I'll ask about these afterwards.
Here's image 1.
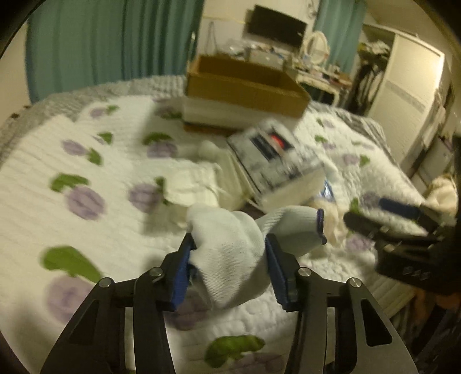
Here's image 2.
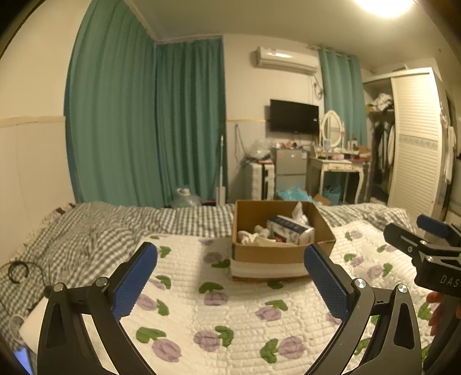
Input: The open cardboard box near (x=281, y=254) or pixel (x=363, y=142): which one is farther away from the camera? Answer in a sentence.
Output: Pixel (x=363, y=142) is further away.
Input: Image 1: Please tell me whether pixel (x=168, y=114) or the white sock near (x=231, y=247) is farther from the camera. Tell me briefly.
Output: Pixel (x=168, y=114), by depth.
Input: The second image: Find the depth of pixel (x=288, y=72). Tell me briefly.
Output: About 194.0 cm from the camera.
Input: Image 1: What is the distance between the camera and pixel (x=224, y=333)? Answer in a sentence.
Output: Pixel (x=224, y=333) sits about 11.5 cm away.
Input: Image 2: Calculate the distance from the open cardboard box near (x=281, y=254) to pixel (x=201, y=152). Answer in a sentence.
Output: I get 212.0 cm.
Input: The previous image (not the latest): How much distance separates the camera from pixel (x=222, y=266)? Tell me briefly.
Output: About 9.4 cm from the camera.
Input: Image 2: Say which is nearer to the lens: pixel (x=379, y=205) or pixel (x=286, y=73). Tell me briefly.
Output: Pixel (x=379, y=205), by the look of it.
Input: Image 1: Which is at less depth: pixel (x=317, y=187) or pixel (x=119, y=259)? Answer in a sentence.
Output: Pixel (x=119, y=259) is closest.
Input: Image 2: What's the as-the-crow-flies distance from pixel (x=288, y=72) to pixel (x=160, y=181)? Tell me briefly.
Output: Roughly 235.6 cm in a straight line.
